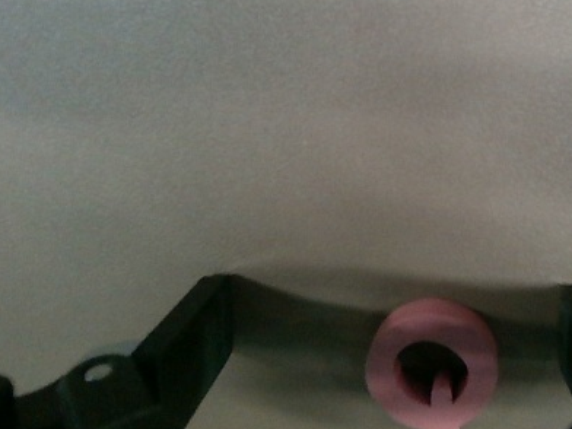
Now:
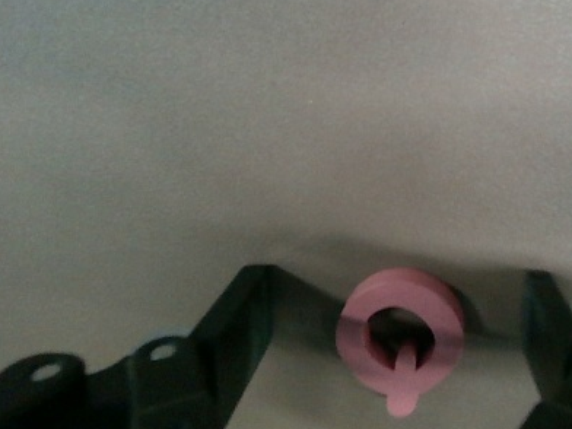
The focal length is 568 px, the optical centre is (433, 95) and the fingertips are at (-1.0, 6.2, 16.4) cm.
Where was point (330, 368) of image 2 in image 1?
[364, 408]
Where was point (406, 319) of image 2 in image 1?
[437, 352]
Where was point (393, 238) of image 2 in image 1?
[410, 267]
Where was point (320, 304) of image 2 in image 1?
[346, 344]
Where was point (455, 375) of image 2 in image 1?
[495, 403]
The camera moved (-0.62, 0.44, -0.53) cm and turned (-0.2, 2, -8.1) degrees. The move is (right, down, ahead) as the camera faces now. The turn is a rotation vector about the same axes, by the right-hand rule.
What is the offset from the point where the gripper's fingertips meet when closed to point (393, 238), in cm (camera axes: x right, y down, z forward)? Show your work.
Same point in image 1: (410, 267)
Lens distortion: small
With the camera's turn undone = (410, 267) rotated by (0.2, -2, 8.1) degrees = (366, 259)
Disparity in x = 366 − 393 = -27 px
Pixels from centre = 366 − 433 = -67 px
Depth = (focal length × move right − pixels from centre × move ahead) ÷ disparity = (568 × (-0.62) − (-67) × (-0.53)) ÷ (-27) = (-352.16 − 35.51) ÷ (-27) = -387.67 ÷ (-27) = 14.4 cm
Right of the camera = (x − centre x) × depth ÷ focal length = (393 − 433) × 14.4 ÷ 568 = -1.0 cm
Down from the camera = (y − centre y) × depth ÷ focal length = (238 − 95) × 14.4 ÷ 568 = 3.6 cm
Offset = (right, down, depth) − fingertips = (-1.0, 3.6, 14.4) − (-1.0, 6.2, 16.4) = (0.0, -2.6, -2.0) cm
Is that point where the fingertips would close? no
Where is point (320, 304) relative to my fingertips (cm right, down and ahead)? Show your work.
Same point in image 1: (346, 344)
Lens distortion: small
With the camera's turn undone = (346, 344) rotated by (0.2, -2, 8.1) degrees = (291, 327)
Disparity in x = 291 − 320 = -29 px
Pixels from centre = 291 − 433 = -142 px
Depth = (focal length × move right − pixels from centre × move ahead) ÷ disparity = (568 × (-0.62) − (-142) × (-0.53)) ÷ (-29) = (-352.16 − 75.26) ÷ (-29) = -427.42 ÷ (-29) = 14.7 cm
Right of the camera = (x − centre x) × depth ÷ focal length = (320 − 433) × 14.7 ÷ 568 = -2.9 cm
Down from the camera = (y − centre y) × depth ÷ focal length = (304 − 95) × 14.7 ÷ 568 = 5.4 cm
Offset = (right, down, depth) − fingertips = (-2.9, 5.4, 14.7) − (-1.0, 6.2, 16.4) = (-1.9, -0.8, -1.7) cm
Is that point where the fingertips would close? yes
